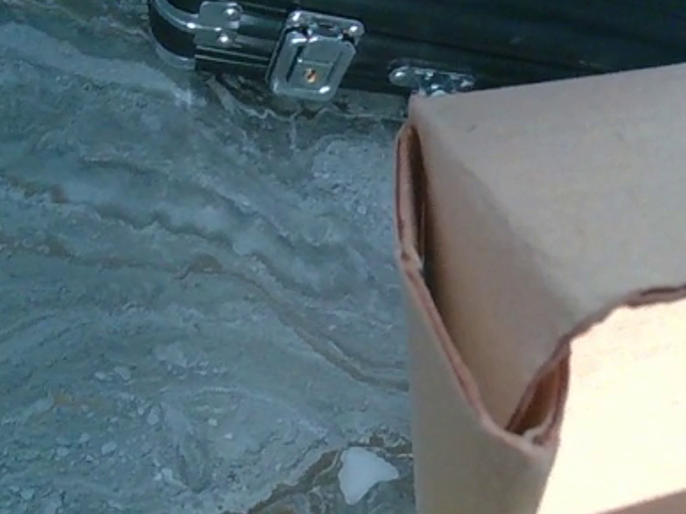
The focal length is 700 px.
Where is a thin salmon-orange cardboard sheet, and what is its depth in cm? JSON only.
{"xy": [617, 347], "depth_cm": 10.7}
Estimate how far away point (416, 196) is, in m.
0.073
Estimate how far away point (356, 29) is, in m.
0.236
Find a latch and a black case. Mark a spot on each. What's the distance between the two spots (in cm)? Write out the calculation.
Latch: at (315, 53), depth: about 23.9 cm
Black case: at (428, 2), depth: about 23.9 cm
Difference in the image plane: about 4.3 cm
Depth difference = 23.9 - 23.9 = 0.0 cm
Straight-line distance = sqrt(difference in the image plane^2 + depth difference^2) = sqrt(4.3^2 + 0.0^2) = 4.3 cm
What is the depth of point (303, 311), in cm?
25.1
